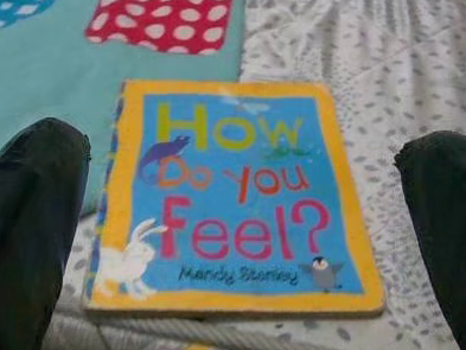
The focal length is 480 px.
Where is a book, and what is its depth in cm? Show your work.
Pixel: (234, 193)
Endpoints: (104, 196), (356, 199)
Size in pixels = √((356 - 104)² + (199 - 196)²) = 252 px
Real size ≈ 16.8 cm
Distance from the camera = focal length × real size / size in pixels = 480 × 16.8 / 252 = 32.0 cm
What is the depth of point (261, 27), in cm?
46.3
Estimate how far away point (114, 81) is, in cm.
40.3
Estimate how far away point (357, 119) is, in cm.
37.7
